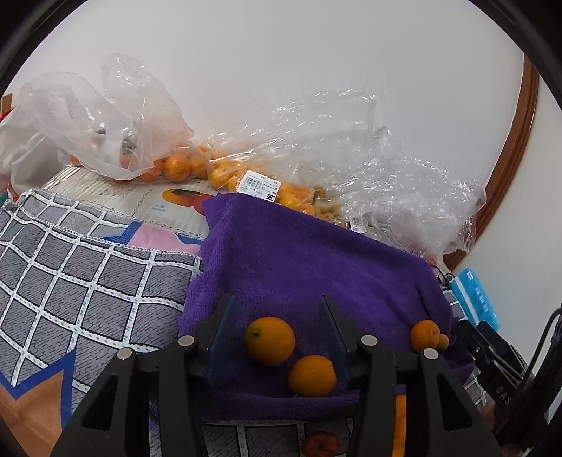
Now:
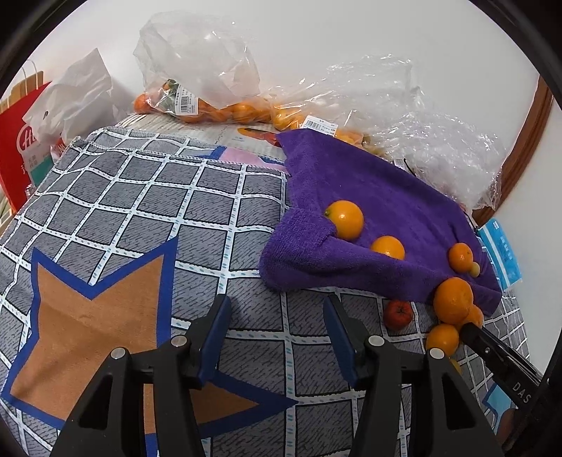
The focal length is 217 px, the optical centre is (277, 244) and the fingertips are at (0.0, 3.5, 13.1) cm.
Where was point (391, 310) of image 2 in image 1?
[308, 444]
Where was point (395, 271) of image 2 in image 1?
[313, 411]
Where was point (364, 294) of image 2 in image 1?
[278, 423]
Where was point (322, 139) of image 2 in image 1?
[256, 205]
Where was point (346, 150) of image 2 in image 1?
[287, 217]
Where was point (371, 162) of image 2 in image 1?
[319, 229]
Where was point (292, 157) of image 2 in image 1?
[207, 241]
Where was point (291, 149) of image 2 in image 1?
[213, 224]
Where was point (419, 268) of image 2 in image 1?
[348, 405]
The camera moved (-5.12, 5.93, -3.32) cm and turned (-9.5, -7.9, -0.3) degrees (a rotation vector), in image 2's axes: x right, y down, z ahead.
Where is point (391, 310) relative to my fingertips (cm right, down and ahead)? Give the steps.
Match in image 1: (308, 444)
Lens distortion: too large to triangulate
Depth ~ 13.8 cm
Right of the camera ~ 8.3 cm
Down from the camera ~ 4.9 cm
Offset = (right, down, depth) - fingertips = (8.3, 4.9, 13.8) - (0.0, 3.5, 13.1) = (8.3, 1.4, 0.7) cm
Would closing now pinch that exact spot? no
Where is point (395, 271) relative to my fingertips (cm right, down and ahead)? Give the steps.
Match in image 1: (313, 411)
Lens distortion: too large to triangulate
Depth ~ 14.0 cm
Right of the camera ~ 8.6 cm
Down from the camera ~ 2.0 cm
Offset = (right, down, depth) - fingertips = (8.6, 2.0, 14.0) - (0.0, 3.5, 13.1) = (8.6, -1.5, 0.9) cm
Would closing now pinch that exact spot? no
